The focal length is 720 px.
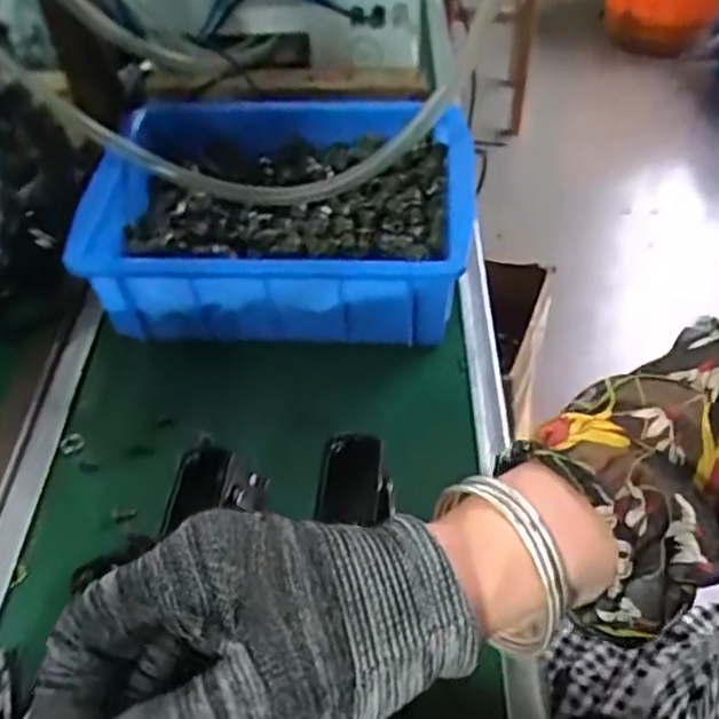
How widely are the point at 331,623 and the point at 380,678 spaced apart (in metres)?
0.021

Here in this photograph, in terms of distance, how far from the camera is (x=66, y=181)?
435mm

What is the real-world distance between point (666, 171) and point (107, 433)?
1.412m

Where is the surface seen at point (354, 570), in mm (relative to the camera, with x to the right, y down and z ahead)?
(-2, 62, 209)

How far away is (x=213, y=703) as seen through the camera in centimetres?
19.3

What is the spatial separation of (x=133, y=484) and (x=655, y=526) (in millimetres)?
280

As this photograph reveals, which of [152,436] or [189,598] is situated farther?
[152,436]

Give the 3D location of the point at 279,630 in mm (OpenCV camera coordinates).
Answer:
(-22, 75, 199)

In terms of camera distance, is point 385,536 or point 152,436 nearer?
point 385,536

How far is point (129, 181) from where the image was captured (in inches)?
19.69

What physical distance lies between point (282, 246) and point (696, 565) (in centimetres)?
30.4

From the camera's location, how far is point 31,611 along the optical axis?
0.360 metres

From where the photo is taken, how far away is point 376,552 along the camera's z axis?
0.215 metres

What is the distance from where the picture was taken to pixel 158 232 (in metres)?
0.486

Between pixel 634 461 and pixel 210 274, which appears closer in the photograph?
pixel 634 461

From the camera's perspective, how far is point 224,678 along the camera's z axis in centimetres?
19.7

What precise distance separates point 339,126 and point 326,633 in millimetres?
444

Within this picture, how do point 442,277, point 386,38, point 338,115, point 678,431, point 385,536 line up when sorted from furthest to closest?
point 386,38 > point 338,115 > point 442,277 > point 678,431 > point 385,536

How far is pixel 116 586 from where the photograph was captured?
204 millimetres

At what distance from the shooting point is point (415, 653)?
0.203m

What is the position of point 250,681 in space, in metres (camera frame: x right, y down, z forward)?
(-0.030, 0.088, 0.195)

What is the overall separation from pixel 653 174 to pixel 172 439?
1363 millimetres

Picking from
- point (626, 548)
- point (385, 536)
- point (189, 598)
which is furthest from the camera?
point (626, 548)
